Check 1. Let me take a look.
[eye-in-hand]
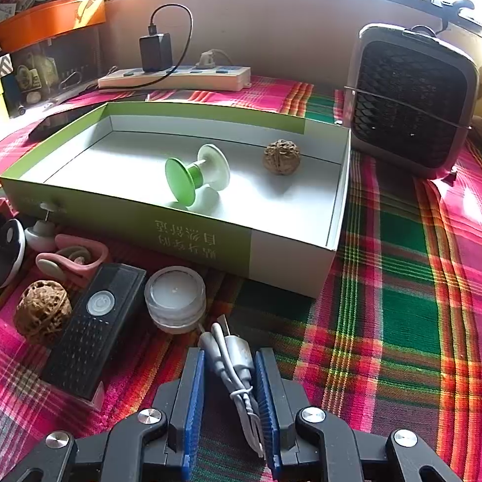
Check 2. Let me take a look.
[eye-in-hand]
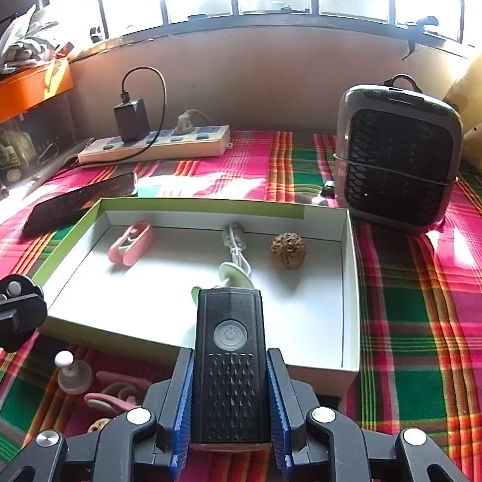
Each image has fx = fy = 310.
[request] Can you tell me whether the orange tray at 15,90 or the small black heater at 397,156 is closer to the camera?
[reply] small black heater
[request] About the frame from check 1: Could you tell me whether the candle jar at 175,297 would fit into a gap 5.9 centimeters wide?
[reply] Yes.
